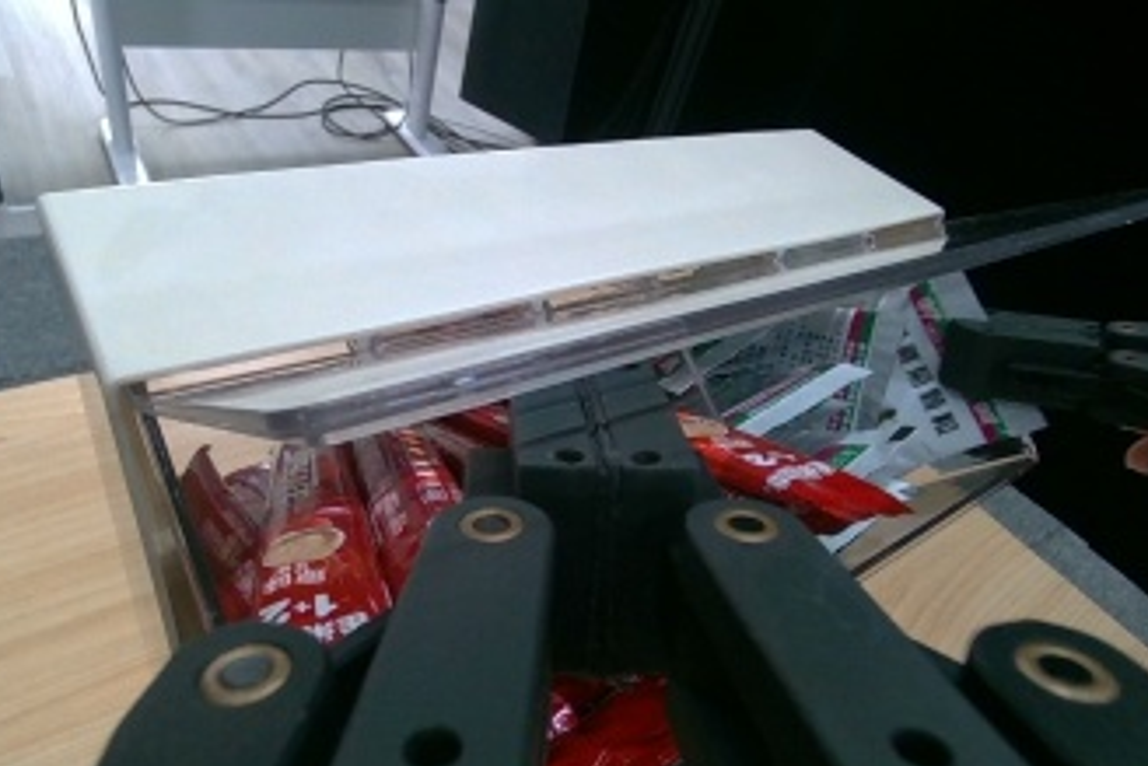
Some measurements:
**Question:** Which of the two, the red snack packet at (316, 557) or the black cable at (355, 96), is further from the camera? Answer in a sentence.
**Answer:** Comparing the red snack packet at (316, 557) with the black cable at (355, 96), the object at greater depth is the black cable.

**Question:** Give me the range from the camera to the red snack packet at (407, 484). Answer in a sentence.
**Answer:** Looking through the camera, the red snack packet at (407, 484) is about 167 millimeters away.

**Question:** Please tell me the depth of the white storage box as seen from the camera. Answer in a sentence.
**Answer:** From where the picture was taken, the white storage box is about 145 millimeters away.

